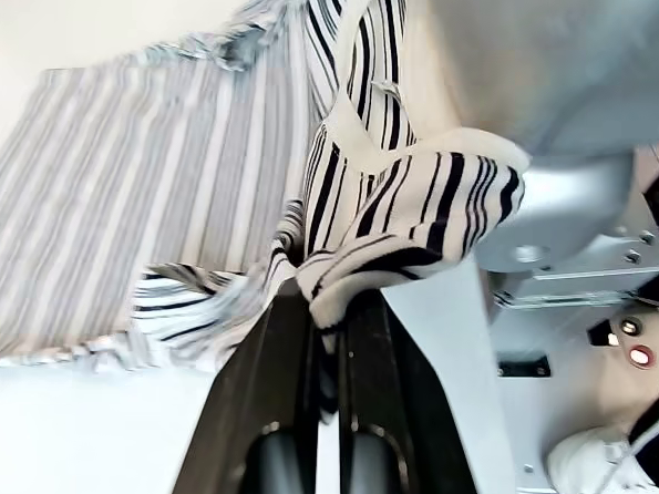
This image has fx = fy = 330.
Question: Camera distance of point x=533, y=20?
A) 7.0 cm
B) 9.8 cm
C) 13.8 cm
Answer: B)

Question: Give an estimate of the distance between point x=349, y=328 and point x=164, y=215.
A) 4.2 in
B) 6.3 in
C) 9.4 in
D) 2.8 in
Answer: C)

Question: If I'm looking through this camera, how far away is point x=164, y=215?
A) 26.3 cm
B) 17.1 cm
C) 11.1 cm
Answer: A)

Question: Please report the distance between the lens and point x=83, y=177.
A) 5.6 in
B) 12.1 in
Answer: B)

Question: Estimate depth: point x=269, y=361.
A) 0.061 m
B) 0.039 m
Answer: A)

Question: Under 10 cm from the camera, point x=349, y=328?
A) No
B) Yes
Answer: B)

